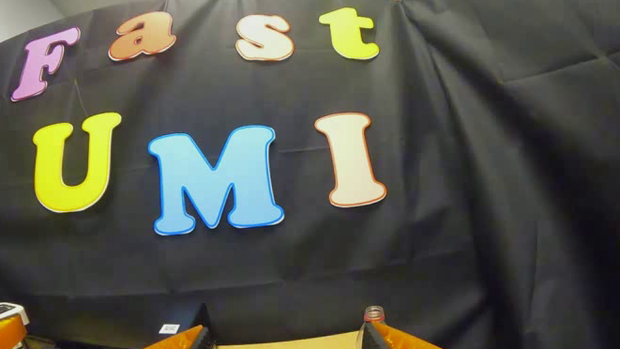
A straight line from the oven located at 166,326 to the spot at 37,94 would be 96.1 cm long.
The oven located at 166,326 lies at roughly 38.1 cm from the camera.
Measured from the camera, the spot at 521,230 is 64.4 cm away.
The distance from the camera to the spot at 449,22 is 87.3 cm.
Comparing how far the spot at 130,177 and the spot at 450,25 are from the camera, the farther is the spot at 450,25.
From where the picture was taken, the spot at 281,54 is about 88.6 cm away.
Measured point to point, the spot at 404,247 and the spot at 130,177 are 77.9 cm apart.
